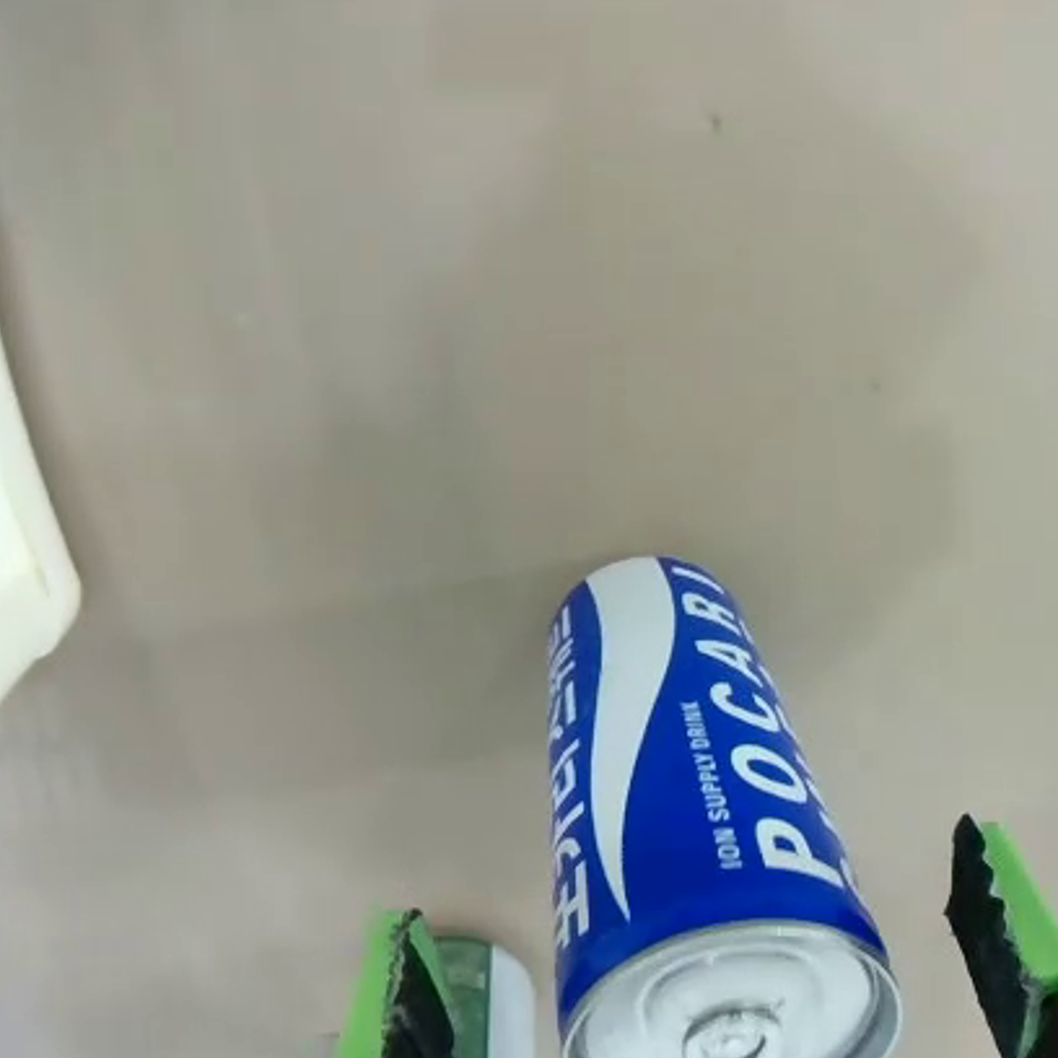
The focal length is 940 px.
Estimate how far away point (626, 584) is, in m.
0.215
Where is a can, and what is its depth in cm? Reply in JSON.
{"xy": [724, 986], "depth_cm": 12.3}
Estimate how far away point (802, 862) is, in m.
0.132
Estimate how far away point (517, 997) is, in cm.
27.8
